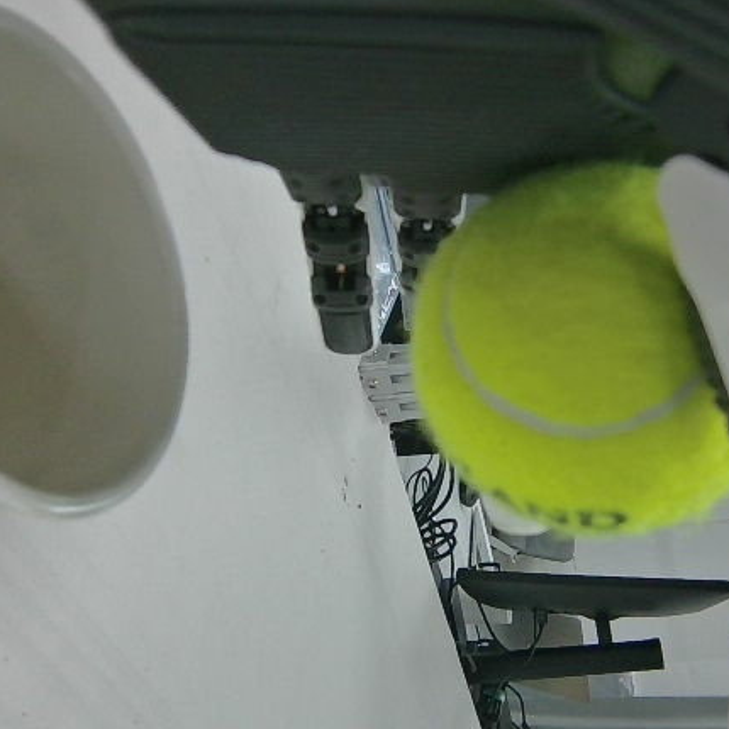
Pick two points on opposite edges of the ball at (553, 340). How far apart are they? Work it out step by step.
Physical size: about 4.7 cm
Edge pixels: (508, 189), (612, 532)
Size in the image = sqrt((612 - 508)^2 + (532 - 189)^2) = 358 px
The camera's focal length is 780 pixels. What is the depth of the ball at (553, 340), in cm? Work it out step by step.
Distance = focal length * physical size / size in the image = 780 * 4.7 / 358 = 10.2 cm
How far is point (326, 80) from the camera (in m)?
0.083
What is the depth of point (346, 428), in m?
0.624
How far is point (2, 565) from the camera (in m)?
0.255
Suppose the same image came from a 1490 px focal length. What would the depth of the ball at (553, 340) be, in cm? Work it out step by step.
Distance = focal length * physical size / size in the image = 1490 * 4.7 / 358 = 19.6 cm
